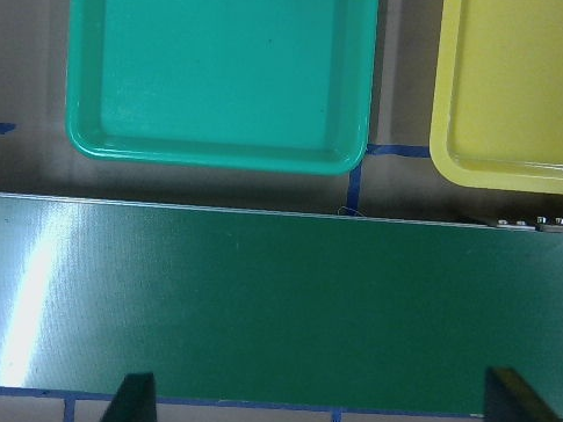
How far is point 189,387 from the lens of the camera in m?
0.428

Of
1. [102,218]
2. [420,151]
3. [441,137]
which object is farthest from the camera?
[420,151]

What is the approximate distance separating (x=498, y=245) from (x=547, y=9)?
0.216 meters

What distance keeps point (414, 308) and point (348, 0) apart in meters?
0.263

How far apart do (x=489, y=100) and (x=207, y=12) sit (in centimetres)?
25.7

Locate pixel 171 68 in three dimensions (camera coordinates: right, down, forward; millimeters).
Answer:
(-95, -123, 462)

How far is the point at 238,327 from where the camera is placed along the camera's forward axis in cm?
42.3

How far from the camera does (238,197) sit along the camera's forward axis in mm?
480

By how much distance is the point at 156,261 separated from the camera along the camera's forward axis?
41.5cm

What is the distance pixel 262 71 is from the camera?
0.464m

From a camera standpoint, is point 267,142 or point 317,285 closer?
point 317,285

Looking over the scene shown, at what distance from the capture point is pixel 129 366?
0.426m

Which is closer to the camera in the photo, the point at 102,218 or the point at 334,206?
the point at 102,218

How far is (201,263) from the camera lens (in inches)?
16.39

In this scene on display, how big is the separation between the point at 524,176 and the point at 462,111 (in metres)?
0.076

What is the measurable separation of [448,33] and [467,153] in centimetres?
10.7

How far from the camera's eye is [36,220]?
1.342 ft

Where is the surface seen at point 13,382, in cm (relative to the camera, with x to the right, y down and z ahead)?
(-20.9, 13.4, 42.4)

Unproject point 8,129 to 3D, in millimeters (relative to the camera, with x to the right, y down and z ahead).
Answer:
(-239, -72, 468)

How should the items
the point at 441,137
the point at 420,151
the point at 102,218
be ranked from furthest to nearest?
the point at 420,151 → the point at 441,137 → the point at 102,218

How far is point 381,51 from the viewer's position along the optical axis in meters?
0.467

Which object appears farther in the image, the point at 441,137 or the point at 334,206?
the point at 334,206

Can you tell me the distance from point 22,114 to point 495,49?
416mm
